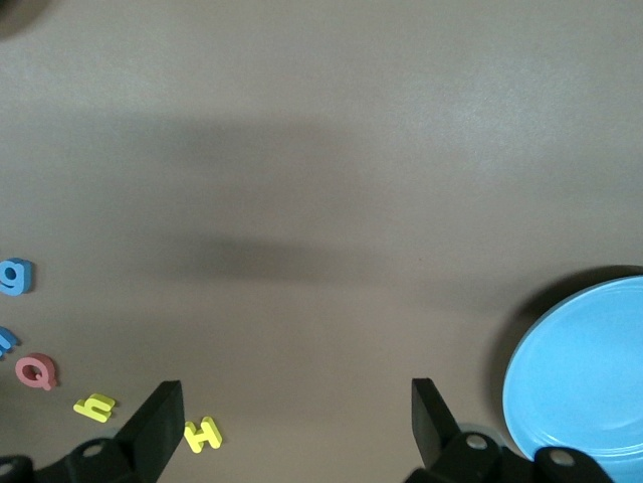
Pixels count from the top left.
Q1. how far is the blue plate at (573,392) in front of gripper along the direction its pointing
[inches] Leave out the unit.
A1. 6.0

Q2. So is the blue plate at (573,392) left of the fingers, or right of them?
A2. right

